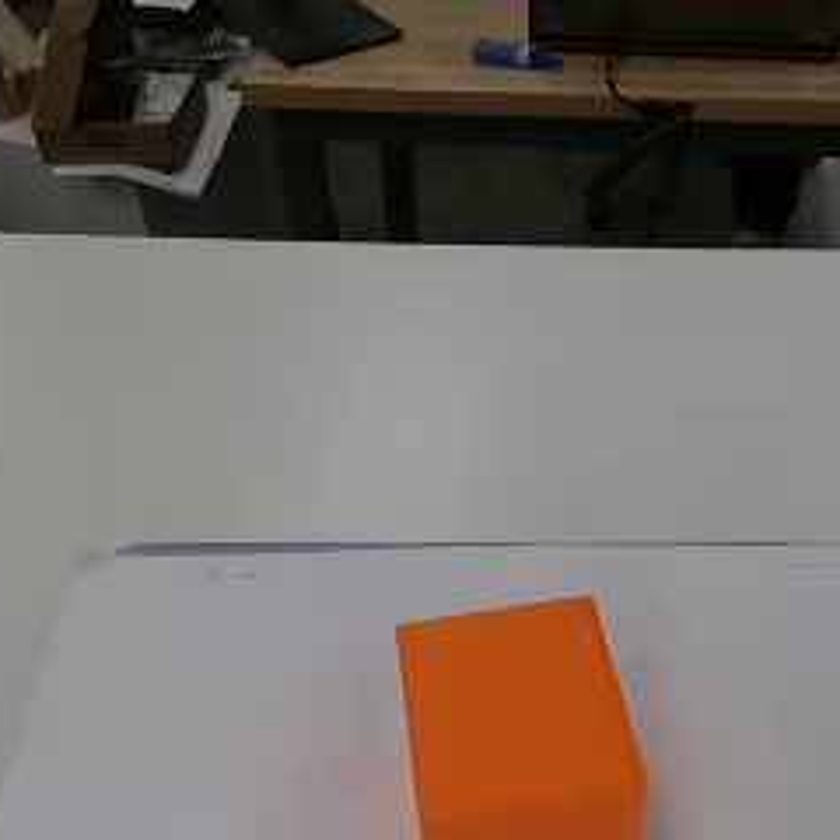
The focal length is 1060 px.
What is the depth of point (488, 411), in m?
0.634
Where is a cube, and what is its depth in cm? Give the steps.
Pixel: (519, 719)
Endpoints: (411, 741), (626, 715)
Apparent size = √((626 - 411)² + (741 - 715)²) = 217 px
Physical size ≈ 4.9 cm
Distance = focal length × physical size / apparent size = 1060 × 4.9 / 217 = 23.9 cm
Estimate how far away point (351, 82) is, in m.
1.244
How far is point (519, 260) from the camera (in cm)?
74.5
